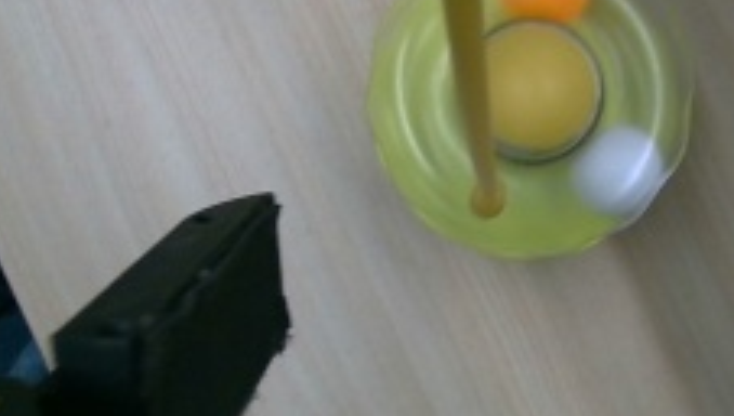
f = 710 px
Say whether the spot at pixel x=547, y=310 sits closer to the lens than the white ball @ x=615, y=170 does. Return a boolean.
False
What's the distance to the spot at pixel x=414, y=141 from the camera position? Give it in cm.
17.2 cm.
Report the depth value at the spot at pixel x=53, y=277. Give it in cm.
25.0 cm.
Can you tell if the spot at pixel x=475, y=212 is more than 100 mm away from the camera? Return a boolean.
True
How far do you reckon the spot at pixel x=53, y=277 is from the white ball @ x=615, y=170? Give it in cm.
18.4 cm.
